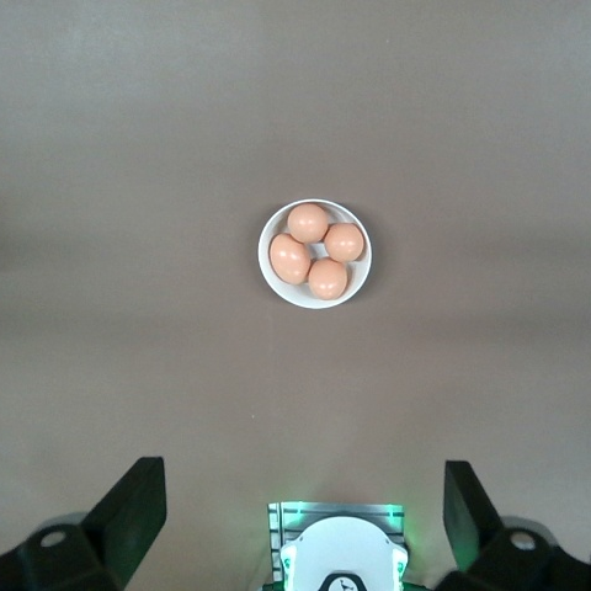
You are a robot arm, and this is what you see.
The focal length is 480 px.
To fill a windowsill from end to end, which would you need a greater number of, the bowl at (301, 296) or the egg at (289, 257)? Answer: the egg
True or false: the egg at (289, 257) is not smaller than the bowl at (301, 296) in real life? Answer: false
